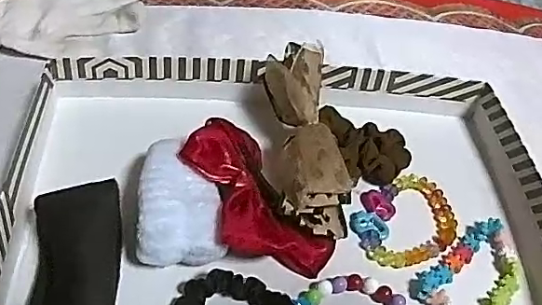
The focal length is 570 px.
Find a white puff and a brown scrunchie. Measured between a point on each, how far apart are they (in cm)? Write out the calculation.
White puff: at (175, 199), depth ≈ 30.5 cm
Brown scrunchie: at (377, 157), depth ≈ 35.4 cm
Offset in the image plane ≈ 12.9 cm
Depth offset = 35.4 - 30.5 = 4.9 cm
Total distance = √(offset in the image plane² + depth offset²) = √(12.9² + 4.9²) = 13.8 cm
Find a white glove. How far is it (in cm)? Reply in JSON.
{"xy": [76, 6], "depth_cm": 48.3}
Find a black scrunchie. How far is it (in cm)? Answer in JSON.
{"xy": [227, 284], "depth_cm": 30.1}
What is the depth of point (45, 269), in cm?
28.8
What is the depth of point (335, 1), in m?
0.53
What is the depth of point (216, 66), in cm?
38.9
